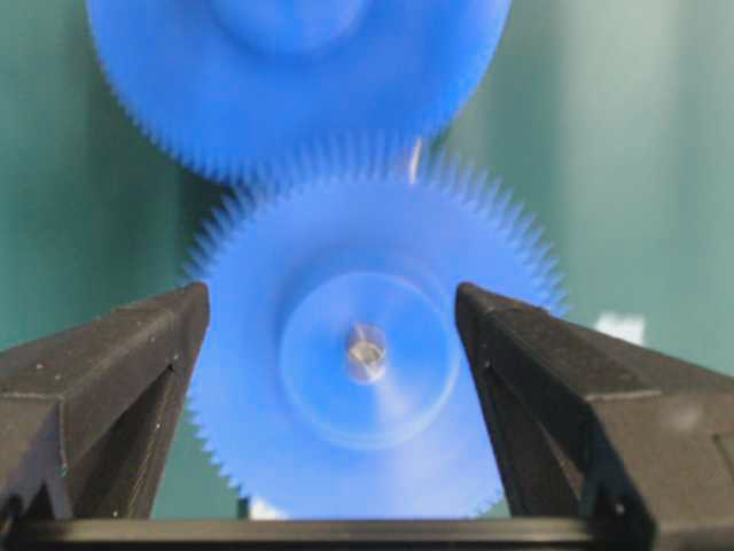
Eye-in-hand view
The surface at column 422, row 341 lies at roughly 223 millimetres from the camera.
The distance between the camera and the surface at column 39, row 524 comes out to 93 millimetres.
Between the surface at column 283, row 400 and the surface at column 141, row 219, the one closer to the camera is the surface at column 283, row 400.
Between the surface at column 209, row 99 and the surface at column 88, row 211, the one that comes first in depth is the surface at column 209, row 99.
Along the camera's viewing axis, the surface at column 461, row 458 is 228 millimetres out.
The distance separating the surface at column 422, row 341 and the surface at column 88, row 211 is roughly 155 millimetres.
